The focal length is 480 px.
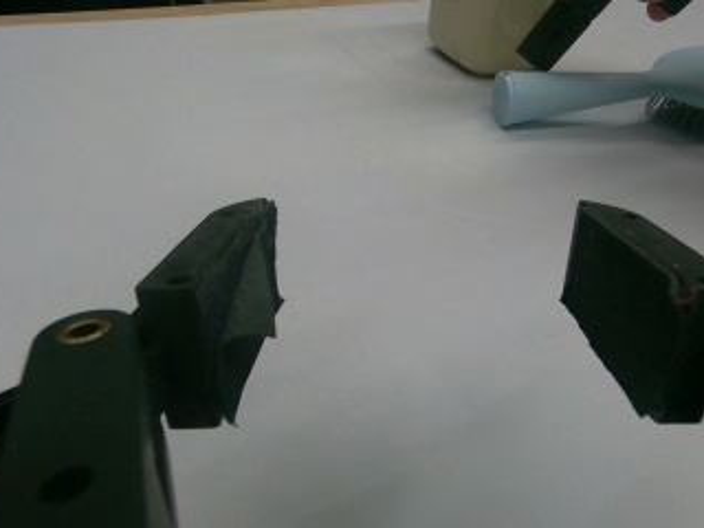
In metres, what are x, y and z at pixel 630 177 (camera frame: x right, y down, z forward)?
(0.152, -0.048, 0.247)

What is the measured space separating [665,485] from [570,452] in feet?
0.090

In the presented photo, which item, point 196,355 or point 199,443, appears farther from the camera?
point 199,443

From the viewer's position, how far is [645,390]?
0.260ft

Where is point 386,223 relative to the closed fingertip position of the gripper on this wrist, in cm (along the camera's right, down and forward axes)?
(0.0, -1.4, 10.6)

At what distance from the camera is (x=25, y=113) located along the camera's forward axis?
0.910 ft

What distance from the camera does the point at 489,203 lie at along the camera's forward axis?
0.226 metres

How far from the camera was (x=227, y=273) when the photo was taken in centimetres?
8.7

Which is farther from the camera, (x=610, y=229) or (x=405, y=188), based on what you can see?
(x=405, y=188)

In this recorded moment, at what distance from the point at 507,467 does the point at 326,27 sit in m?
0.378

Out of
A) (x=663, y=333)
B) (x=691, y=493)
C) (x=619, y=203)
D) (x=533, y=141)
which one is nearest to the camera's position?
(x=663, y=333)

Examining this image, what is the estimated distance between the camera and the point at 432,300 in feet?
0.589

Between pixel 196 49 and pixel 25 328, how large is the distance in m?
0.256

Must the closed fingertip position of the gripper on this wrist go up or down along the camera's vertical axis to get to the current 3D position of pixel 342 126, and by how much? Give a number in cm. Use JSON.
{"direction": "up", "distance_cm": 7.5}

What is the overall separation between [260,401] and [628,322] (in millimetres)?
107

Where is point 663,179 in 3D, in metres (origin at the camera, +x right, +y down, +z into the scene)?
(0.172, -0.047, 0.247)

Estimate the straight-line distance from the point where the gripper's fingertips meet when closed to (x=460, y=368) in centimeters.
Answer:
6.8

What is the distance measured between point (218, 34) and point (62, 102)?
0.140 metres

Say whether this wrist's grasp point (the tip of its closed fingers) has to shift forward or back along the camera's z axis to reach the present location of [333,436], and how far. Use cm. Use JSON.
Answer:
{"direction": "forward", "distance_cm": 3.4}

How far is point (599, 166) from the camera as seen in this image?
255 mm

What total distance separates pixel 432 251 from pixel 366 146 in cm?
8.9

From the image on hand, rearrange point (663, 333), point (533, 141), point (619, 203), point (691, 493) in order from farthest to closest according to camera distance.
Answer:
1. point (533, 141)
2. point (619, 203)
3. point (691, 493)
4. point (663, 333)

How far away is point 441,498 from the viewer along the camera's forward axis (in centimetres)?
12.7

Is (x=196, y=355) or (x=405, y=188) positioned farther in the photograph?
(x=405, y=188)

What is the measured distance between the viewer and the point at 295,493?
129 mm

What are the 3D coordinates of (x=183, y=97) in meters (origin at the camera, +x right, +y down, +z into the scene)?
(-0.100, -0.100, 0.298)

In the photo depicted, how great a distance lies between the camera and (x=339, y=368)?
0.516 ft
